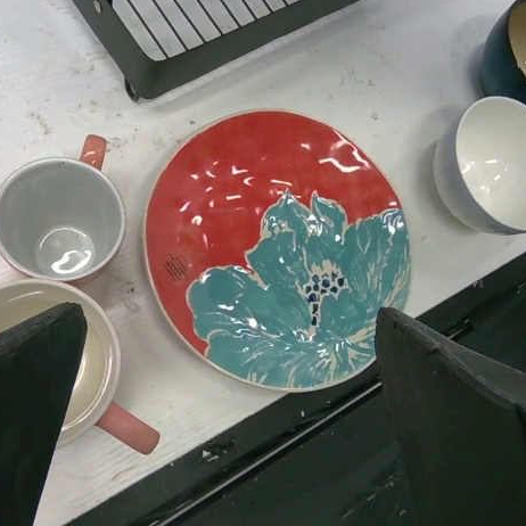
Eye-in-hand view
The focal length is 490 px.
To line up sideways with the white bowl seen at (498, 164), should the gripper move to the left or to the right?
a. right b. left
a

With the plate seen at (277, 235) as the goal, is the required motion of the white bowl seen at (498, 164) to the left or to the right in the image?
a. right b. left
b

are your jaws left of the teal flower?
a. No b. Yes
b

